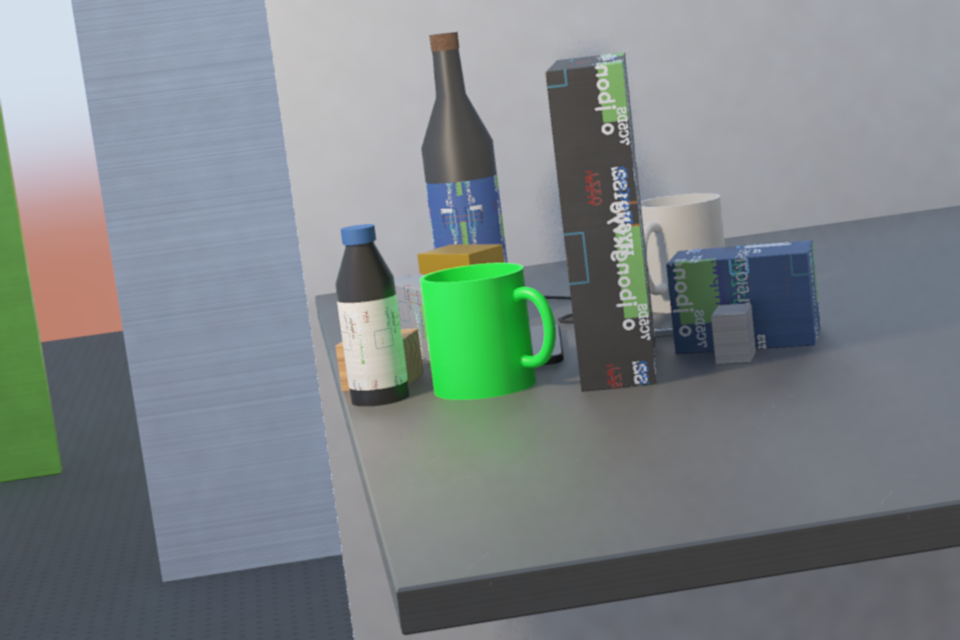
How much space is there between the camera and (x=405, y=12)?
86.72 inches

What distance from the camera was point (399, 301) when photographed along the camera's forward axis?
1.79 metres

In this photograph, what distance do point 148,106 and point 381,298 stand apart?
1.73 m

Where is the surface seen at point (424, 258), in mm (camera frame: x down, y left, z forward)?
(-62, 56, 1865)

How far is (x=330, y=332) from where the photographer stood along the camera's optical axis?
198.0 cm

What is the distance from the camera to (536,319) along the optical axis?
1.91 m

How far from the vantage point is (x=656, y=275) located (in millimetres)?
1856

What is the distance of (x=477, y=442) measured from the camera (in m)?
1.43

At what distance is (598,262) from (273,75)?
1791 mm

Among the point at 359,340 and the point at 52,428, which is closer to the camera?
the point at 359,340

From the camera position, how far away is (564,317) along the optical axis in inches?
74.30

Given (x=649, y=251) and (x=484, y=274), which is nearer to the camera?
(x=484, y=274)

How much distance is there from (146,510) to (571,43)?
6.436ft

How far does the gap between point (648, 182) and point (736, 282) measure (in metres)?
0.66

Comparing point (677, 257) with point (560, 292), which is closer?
point (677, 257)

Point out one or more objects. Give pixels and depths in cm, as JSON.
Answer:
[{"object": "bottle", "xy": [459, 159], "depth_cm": 189.0}, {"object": "mug", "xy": [483, 330], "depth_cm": 156.5}]

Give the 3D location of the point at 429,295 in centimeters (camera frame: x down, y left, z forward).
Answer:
(-2.1, 4.3, 157.9)

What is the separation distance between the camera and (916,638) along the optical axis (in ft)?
7.94
